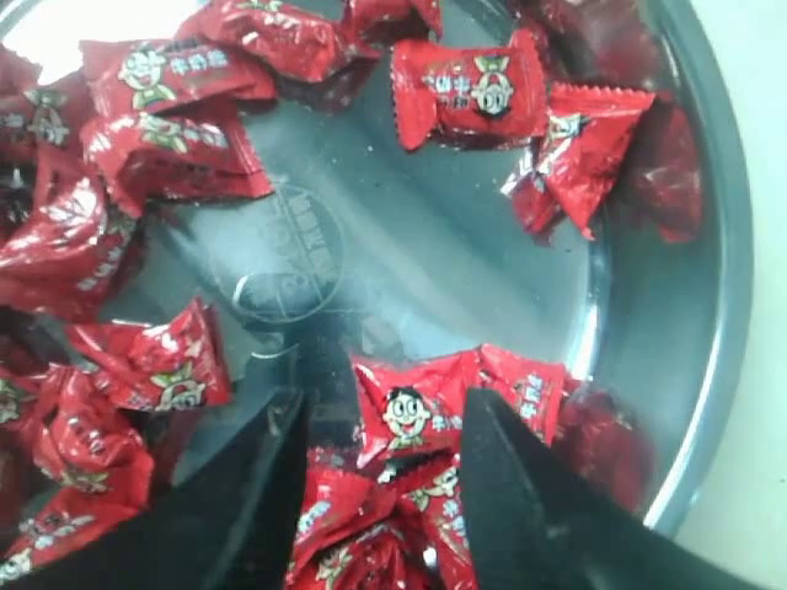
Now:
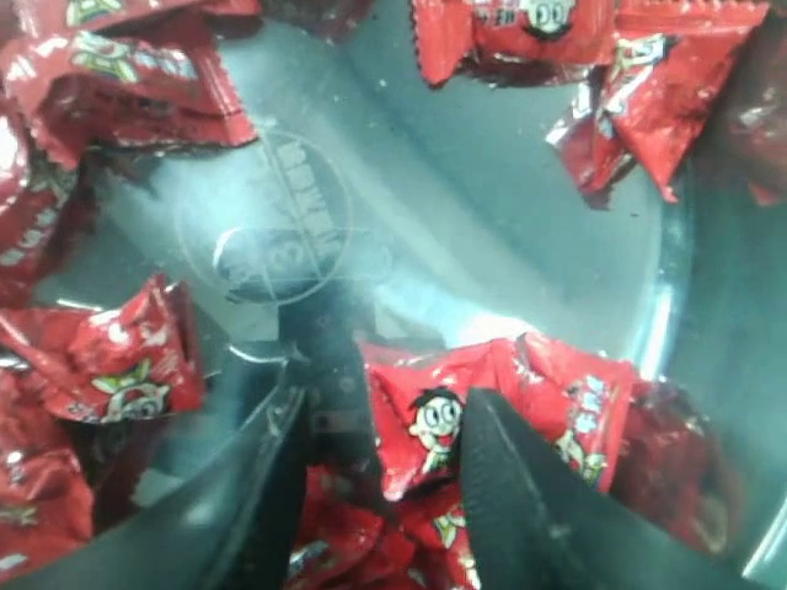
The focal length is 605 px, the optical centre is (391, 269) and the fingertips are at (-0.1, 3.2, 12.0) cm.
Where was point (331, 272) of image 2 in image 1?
[330, 295]
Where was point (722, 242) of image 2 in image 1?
[634, 272]
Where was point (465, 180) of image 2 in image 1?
[436, 222]
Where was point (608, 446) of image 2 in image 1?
[545, 428]
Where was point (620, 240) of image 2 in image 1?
[557, 270]
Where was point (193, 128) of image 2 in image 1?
[224, 184]
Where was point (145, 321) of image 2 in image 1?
[189, 332]
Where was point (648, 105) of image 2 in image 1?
[568, 168]
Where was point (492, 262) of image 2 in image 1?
[457, 287]
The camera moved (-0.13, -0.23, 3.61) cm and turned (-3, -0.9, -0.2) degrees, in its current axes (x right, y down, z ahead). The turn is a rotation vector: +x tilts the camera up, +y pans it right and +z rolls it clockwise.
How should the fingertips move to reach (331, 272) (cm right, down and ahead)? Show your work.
In image 1: (330, 295)
Lens distortion: small
Corrected for the turn = (330, 295) rotated by (3, 0.9, 0.2) degrees = (340, 263)
Parallax in x = 340 - 331 = 9 px, too small to triangulate
Estimated depth ≈ 13.3 cm
Right of the camera = (x - centre x) · depth / focal length = (331 - 391) · 13.3 / 605 = -1.3 cm
Down from the camera = (y - centre y) · depth / focal length = (272 - 269) · 13.3 / 605 = 0.1 cm
Offset = (right, down, depth) - fingertips = (-1.3, 0.1, 13.3) - (-0.1, 3.2, 12.0) = (-1.2, -3.1, 1.3) cm
If I closed now, would that point be between the fingertips? no
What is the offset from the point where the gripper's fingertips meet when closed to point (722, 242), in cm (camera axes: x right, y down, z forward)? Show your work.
In image 1: (634, 272)
Lens distortion: small
Corrected for the turn = (634, 272) rotated by (3, 0.9, 0.2) degrees = (645, 241)
Parallax in x = 645 - 722 = -77 px
Pixels from centre = 645 - 391 = 254 px
Depth = (focal length · move right - pixels from centre · move ahead) / parallax = (605 · (-0.13) - 254 · 3.61) / (-77) = (-78.65 - 916.94) / (-77) = -995.59 / (-77) = 12.9 cm
Right of the camera = (x - centre x) · depth / focal length = (722 - 391) · 12.9 / 605 = 7.1 cm
Down from the camera = (y - centre y) · depth / focal length = (242 - 269) · 12.9 / 605 = -0.6 cm
Offset = (right, down, depth) - fingertips = (7.1, -0.6, 12.9) - (-0.1, 3.2, 12.0) = (7.2, -3.8, 0.9) cm
If I closed now, would that point be between the fingertips? no
